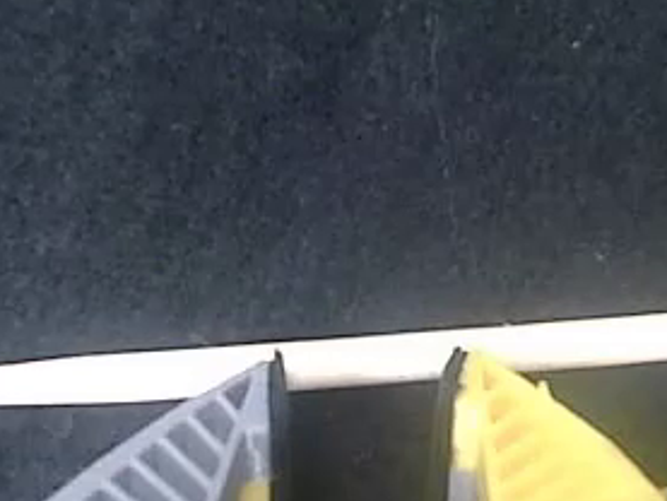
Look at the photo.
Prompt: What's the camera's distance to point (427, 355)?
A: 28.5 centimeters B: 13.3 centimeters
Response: B

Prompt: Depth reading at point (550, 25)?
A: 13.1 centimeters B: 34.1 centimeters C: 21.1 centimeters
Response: A

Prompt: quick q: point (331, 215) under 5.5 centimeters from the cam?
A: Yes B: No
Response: B

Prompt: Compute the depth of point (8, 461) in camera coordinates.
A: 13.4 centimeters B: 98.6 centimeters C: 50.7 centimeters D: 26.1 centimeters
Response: A

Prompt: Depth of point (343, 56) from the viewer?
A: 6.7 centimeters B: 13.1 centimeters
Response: B

